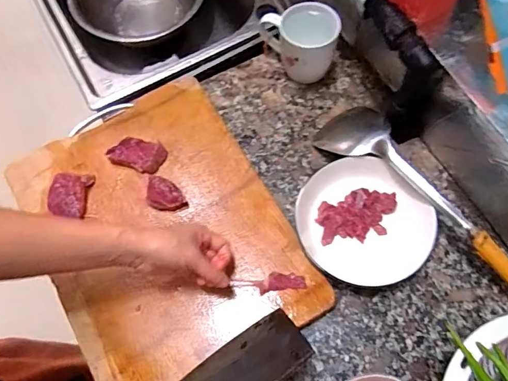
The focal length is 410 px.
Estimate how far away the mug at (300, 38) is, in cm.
58.6
